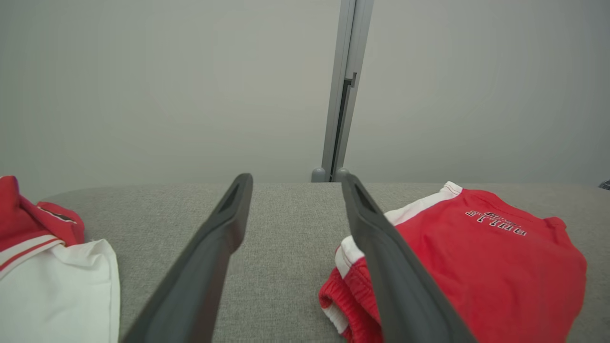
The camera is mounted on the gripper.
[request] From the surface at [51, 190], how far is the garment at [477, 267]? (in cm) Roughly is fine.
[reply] 96 cm
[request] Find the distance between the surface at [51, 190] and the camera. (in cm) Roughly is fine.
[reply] 62 cm
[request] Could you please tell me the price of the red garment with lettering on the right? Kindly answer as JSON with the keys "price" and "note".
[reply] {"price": null, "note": "I'm sorry, but the price can't be told from this photo."}
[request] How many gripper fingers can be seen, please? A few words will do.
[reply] Two gripper fingers.
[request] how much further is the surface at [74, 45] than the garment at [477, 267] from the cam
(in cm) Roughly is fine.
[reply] 27 cm
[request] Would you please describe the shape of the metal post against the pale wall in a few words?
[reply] Long, narrow and straight.
